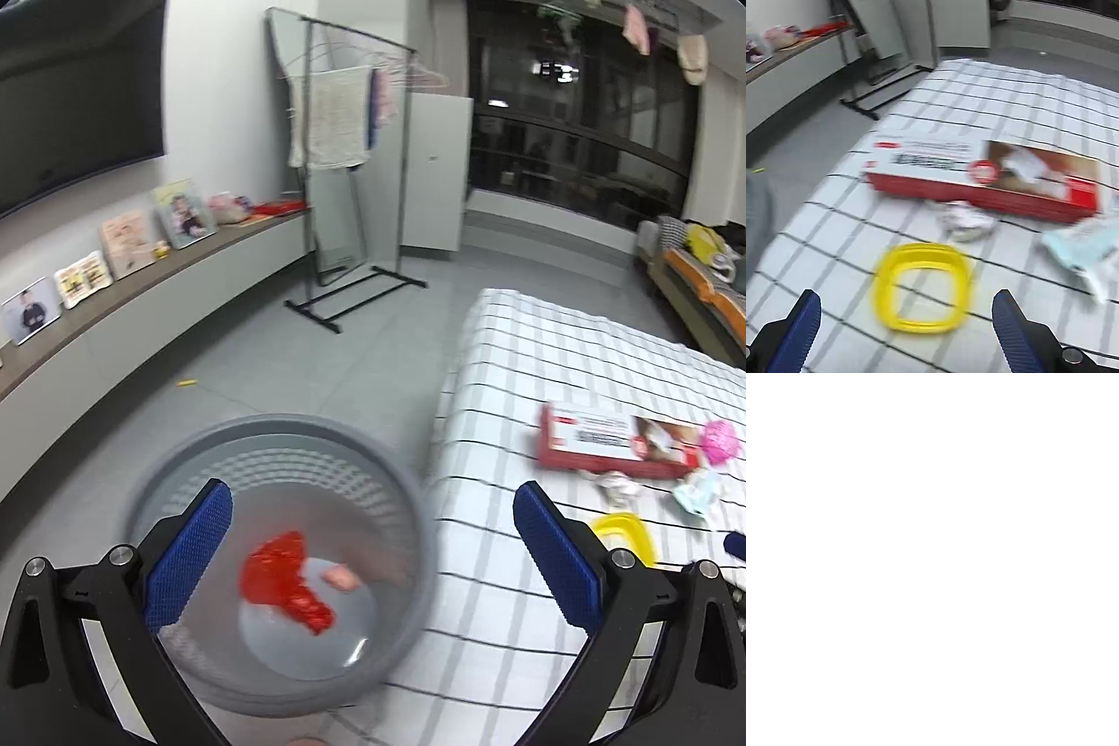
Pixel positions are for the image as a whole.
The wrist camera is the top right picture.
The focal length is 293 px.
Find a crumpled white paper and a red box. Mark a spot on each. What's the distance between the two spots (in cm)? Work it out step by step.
Crumpled white paper: at (964, 219), depth: about 23.7 cm
Red box: at (980, 183), depth: about 22.7 cm
Difference across the image: about 3.1 cm
Depth difference = 23.7 - 22.7 = 1.0 cm
Distance = sqrt(difference across the image^2 + depth difference^2) = sqrt(3.1^2 + 1.0^2) = 3.3 cm
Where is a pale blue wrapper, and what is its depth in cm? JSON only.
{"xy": [1100, 248], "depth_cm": 18.5}
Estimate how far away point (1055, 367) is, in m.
0.068
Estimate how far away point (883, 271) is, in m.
0.224
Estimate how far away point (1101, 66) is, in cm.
163.5
